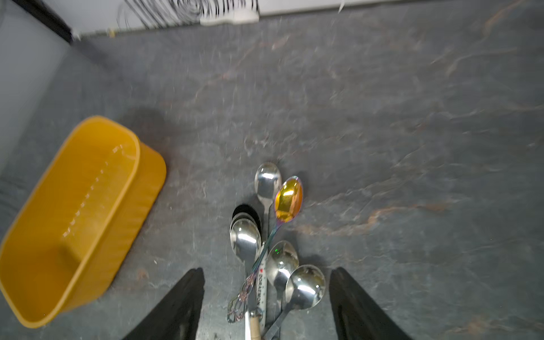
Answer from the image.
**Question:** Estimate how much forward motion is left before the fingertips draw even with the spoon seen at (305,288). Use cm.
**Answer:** 6.7 cm

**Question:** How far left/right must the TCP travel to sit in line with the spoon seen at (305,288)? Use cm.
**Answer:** 3.9 cm right

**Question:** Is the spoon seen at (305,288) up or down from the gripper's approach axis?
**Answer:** down

